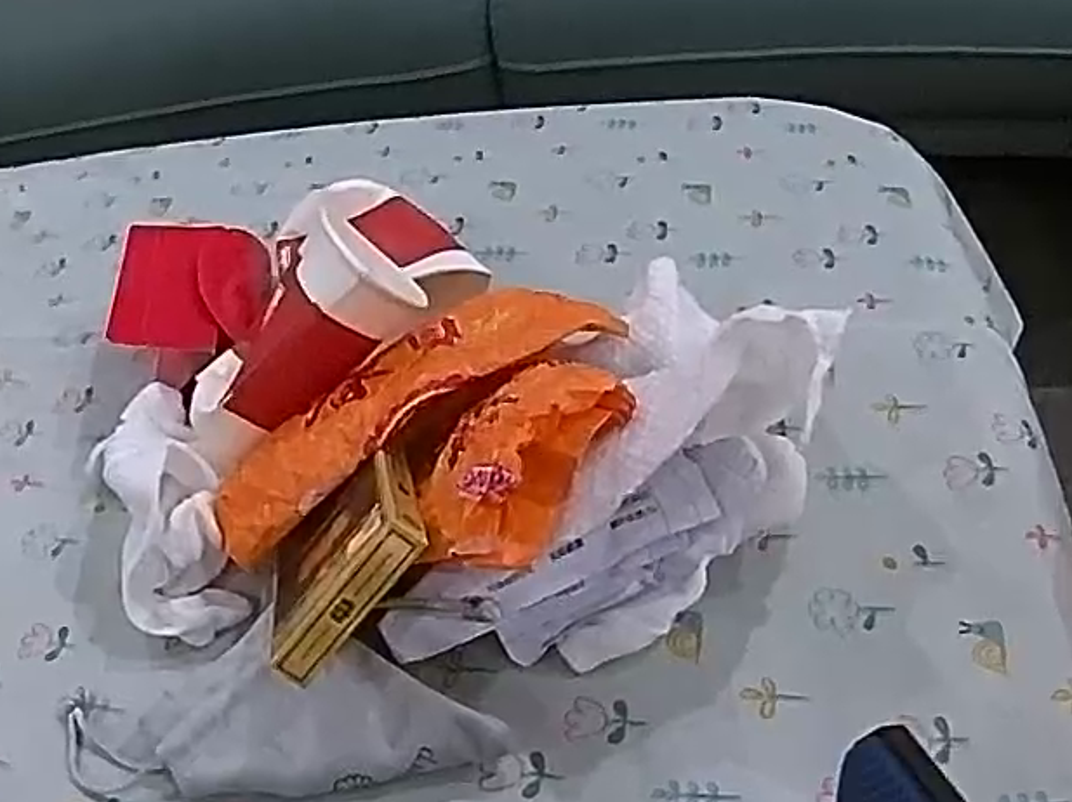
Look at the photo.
Looking at this image, is the orange wrapper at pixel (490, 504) narrow enough for a gripper whose fingers open to 80 millimetres? Answer in JSON.
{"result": true}

In camera-relative terms, what left/right, up/down and forward/back movement carries the small gold box at pixel (365, 535) to the position of the orange wrapper at pixel (490, 504)? Use mm. Use signs: + is left and down and forward. Answer in JSON.
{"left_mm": -33, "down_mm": -8, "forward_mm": -2}

